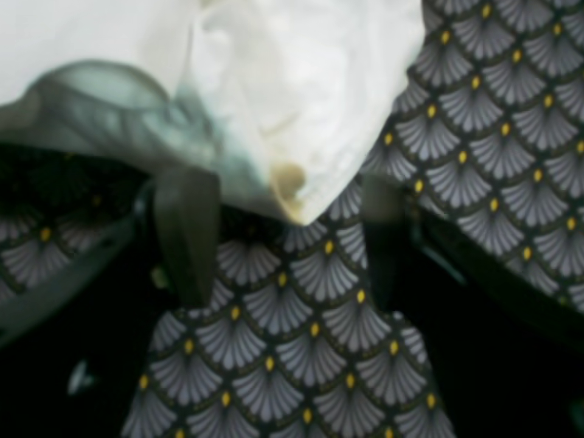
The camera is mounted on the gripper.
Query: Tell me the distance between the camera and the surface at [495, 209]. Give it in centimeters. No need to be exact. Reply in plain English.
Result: Its depth is about 17 cm.
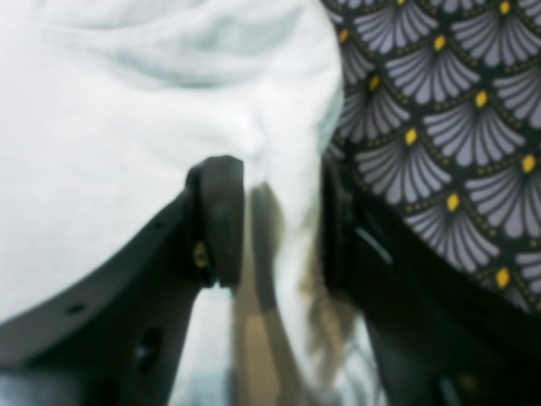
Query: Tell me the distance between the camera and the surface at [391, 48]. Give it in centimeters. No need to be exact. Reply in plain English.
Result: Its depth is about 12 cm.
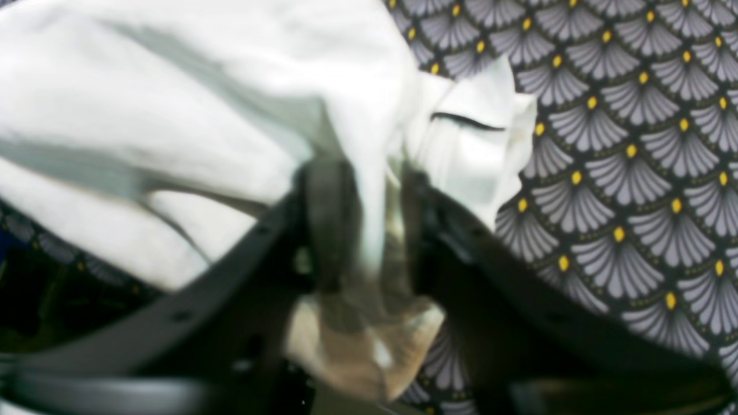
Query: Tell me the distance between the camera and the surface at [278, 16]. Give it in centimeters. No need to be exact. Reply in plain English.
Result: Its depth is about 13 cm.
